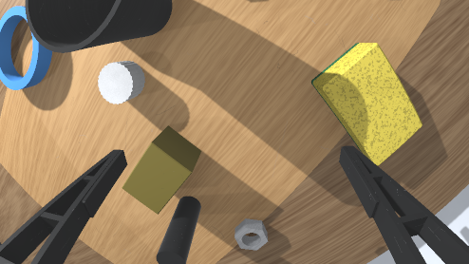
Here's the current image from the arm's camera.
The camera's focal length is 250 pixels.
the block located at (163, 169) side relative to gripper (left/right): left
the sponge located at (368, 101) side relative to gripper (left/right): right
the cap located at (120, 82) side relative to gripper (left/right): left
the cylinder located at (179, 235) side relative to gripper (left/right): left
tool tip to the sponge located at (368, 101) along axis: 7.6cm
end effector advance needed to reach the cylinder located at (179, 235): 3.9cm
